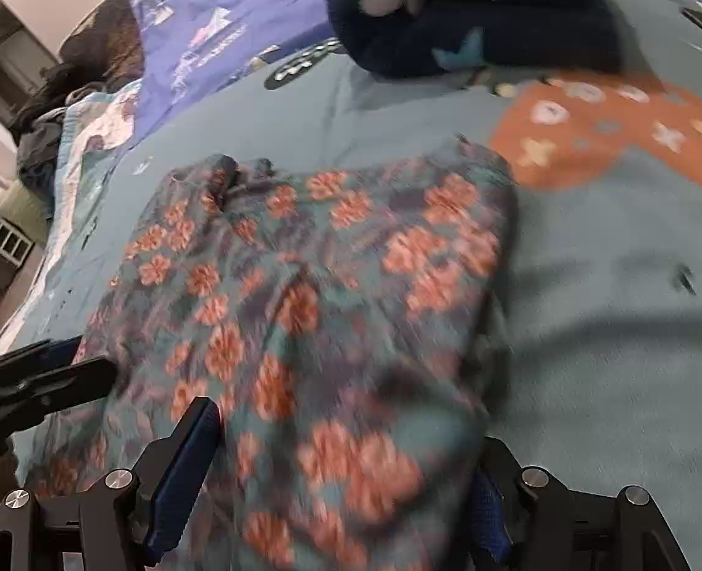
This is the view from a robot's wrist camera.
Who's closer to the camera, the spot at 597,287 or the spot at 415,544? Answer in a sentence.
The spot at 415,544 is closest.
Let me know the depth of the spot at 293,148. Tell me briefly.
About 240mm.
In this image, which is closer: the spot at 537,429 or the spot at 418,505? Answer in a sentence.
The spot at 418,505 is nearer the lens.
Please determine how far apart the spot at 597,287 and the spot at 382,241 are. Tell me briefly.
78mm or so.
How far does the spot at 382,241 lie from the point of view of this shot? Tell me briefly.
133mm from the camera.
